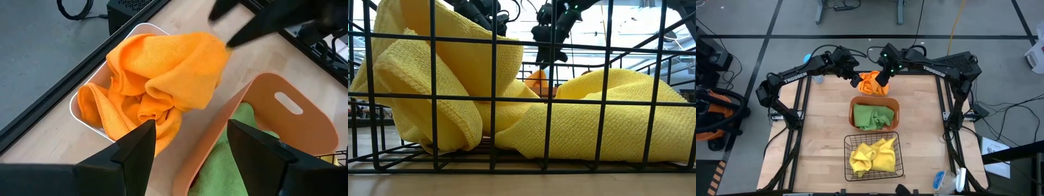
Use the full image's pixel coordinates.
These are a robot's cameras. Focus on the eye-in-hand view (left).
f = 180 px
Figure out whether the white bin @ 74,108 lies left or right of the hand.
Left
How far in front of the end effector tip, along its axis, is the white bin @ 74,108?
Approx. 12 cm
